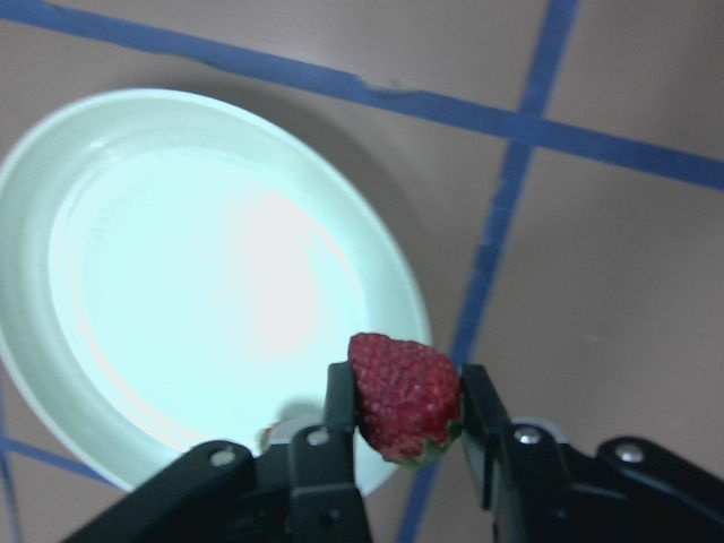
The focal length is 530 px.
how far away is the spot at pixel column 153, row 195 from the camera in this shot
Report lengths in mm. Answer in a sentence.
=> In this image, the depth of the spot at pixel column 153, row 195 is roughly 220mm.
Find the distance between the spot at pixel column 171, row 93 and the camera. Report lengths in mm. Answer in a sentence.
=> Relative to the camera, the spot at pixel column 171, row 93 sits at a depth of 191mm.
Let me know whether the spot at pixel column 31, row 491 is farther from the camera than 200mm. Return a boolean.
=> True
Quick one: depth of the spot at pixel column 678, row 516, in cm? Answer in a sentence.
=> The camera sees the spot at pixel column 678, row 516 at a depth of 9.0cm.
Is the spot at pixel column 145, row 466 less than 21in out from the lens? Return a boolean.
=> True
